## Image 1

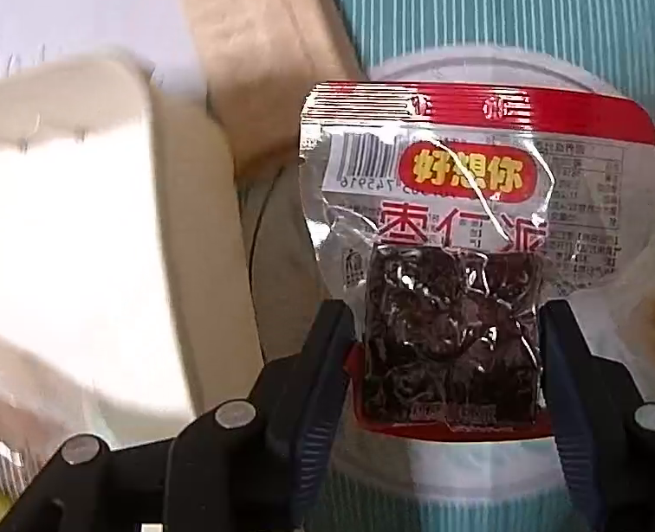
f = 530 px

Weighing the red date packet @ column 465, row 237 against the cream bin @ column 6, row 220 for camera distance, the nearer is the red date packet.
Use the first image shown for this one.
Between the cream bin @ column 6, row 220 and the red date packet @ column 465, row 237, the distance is 0.233 metres.
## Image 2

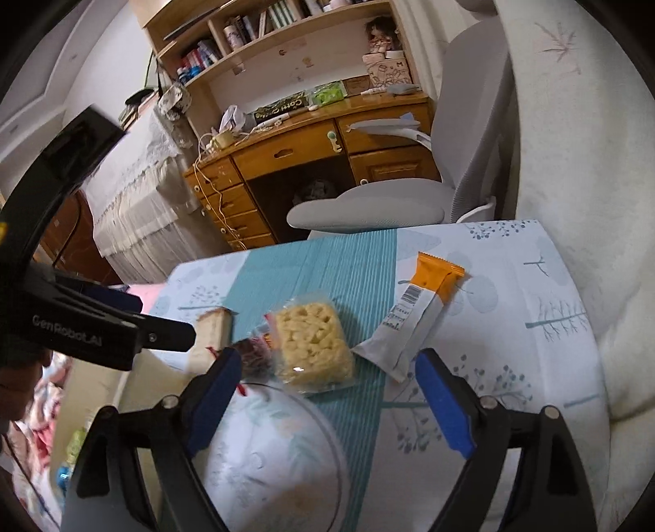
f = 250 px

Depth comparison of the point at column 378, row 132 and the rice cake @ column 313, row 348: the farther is the point at column 378, row 132.
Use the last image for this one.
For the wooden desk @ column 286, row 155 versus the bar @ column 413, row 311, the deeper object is the wooden desk.
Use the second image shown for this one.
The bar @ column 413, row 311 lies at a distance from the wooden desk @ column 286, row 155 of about 0.922 metres.
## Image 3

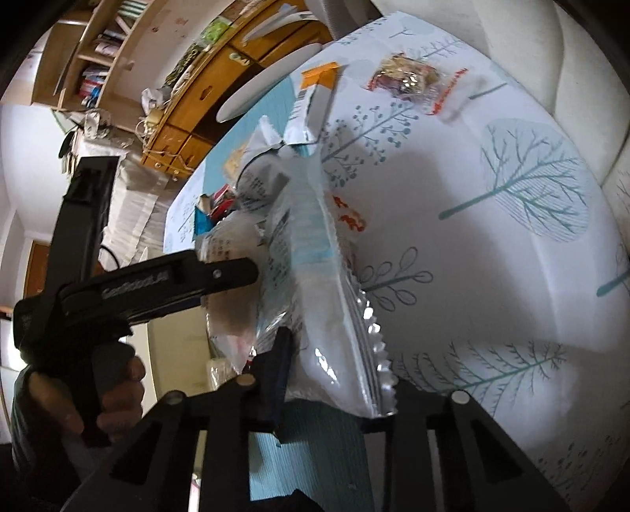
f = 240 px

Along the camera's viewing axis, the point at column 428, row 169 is 0.148 metres out.
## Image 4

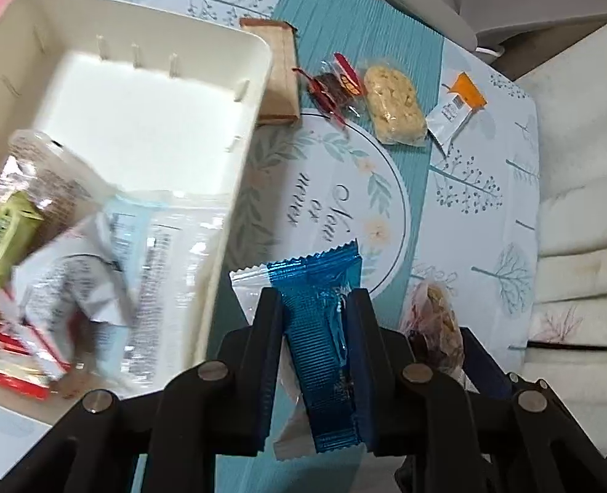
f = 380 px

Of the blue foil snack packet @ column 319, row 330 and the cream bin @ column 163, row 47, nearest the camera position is the blue foil snack packet.
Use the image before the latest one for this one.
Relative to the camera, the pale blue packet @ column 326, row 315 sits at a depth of 0.096 metres.
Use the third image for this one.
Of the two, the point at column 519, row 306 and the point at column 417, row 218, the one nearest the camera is the point at column 519, row 306.
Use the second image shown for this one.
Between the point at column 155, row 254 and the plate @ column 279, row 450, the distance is 1.717 metres.
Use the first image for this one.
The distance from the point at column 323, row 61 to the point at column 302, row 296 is 0.095 metres.
